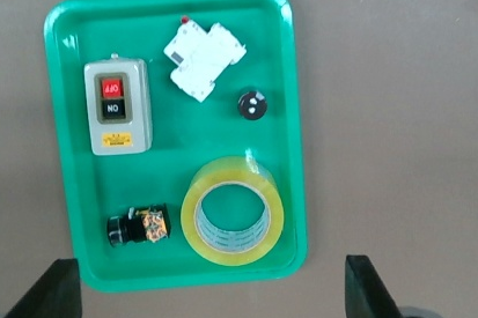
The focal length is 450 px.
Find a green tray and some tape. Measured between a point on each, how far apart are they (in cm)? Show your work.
Green tray: at (132, 24), depth ≈ 49.0 cm
Tape: at (230, 248), depth ≈ 49.3 cm
Offset across the image ≈ 26.8 cm
Depth offset = 49.3 - 49.0 = 0.3 cm
Straight-line distance = √(offset across the image² + depth offset²) = √(26.8² + 0.3²) = 26.8 cm
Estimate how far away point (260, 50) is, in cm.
49.6
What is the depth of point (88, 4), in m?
0.463
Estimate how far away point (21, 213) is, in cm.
51.9
